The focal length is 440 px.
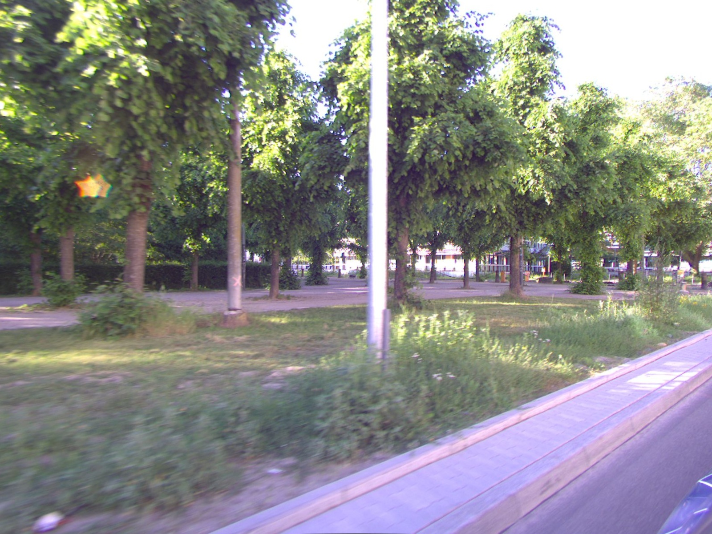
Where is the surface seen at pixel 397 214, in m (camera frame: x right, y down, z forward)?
(1.15, -1.40, 12.21)

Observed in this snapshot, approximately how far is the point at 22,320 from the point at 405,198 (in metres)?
9.93

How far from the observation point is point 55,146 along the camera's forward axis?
8.48 metres

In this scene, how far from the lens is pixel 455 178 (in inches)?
426

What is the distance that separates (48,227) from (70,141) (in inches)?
220

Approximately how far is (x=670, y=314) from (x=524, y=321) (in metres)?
2.82

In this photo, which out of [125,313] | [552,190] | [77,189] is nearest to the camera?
[125,313]

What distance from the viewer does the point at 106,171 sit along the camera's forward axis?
7.84 m

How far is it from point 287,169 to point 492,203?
24.7ft

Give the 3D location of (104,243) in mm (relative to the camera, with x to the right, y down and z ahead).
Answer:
(-14619, -1305, 25703)

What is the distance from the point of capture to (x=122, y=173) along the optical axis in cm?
735

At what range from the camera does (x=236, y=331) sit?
8423 mm

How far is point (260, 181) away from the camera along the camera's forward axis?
49.9 ft

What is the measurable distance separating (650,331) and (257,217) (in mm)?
13160

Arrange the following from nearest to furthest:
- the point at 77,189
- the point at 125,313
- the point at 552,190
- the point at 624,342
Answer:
1. the point at 624,342
2. the point at 125,313
3. the point at 77,189
4. the point at 552,190

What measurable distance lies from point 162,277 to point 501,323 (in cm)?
2199

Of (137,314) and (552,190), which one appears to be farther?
(552,190)

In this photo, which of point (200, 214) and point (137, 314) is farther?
point (200, 214)

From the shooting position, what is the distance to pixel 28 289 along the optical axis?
1838 cm

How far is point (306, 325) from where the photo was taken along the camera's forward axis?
9.61m

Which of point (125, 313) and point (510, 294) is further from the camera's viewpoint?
point (510, 294)

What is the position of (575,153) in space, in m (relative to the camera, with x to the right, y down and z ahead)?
(8.16, -4.07, 16.37)

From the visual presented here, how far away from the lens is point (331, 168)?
11904mm
